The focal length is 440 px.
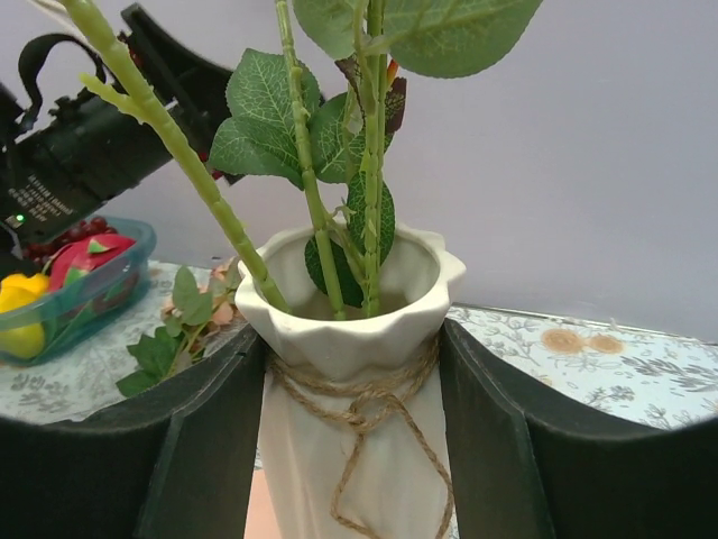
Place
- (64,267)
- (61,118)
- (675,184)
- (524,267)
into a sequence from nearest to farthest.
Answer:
1. (61,118)
2. (675,184)
3. (524,267)
4. (64,267)

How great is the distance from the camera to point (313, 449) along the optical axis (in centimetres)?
13.6

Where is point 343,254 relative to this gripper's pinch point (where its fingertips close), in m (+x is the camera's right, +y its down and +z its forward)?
(-0.004, -0.026, 0.004)

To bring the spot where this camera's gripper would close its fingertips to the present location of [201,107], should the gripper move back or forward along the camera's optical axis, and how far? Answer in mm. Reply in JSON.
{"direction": "forward", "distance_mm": 101}

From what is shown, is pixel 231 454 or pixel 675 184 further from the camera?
pixel 675 184

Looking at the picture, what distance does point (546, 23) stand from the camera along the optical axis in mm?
373

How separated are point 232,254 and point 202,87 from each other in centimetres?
42.8

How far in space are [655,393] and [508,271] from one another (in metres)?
0.18

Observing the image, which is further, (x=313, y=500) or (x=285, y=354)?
(x=313, y=500)

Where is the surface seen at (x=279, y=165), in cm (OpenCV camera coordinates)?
(-2.7, -3.7, 14.8)

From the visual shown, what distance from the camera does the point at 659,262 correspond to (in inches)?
16.90

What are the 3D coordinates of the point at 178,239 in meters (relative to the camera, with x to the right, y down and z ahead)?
(-0.282, -0.054, 0.686)

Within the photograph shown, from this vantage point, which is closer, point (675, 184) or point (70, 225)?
point (70, 225)

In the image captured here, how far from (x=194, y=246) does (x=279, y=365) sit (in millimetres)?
602

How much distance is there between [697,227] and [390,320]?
16.59 inches

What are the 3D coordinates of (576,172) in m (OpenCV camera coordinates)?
(0.208, -0.098, 0.420)

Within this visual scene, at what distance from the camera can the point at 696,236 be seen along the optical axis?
0.41 metres

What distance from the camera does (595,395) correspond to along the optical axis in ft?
1.23

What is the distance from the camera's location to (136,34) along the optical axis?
0.723 ft

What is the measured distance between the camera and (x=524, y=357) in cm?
43.1

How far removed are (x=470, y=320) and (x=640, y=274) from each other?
17.5 centimetres

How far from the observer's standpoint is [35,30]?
0.59m

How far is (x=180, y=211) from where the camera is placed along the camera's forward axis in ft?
2.15

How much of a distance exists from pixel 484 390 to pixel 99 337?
56.7 cm

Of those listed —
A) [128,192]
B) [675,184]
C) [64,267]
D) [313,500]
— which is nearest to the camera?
[313,500]

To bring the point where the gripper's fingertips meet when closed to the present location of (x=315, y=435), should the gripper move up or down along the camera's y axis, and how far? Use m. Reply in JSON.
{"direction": "down", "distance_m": 0.030}

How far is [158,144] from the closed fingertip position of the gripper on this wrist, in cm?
20.7
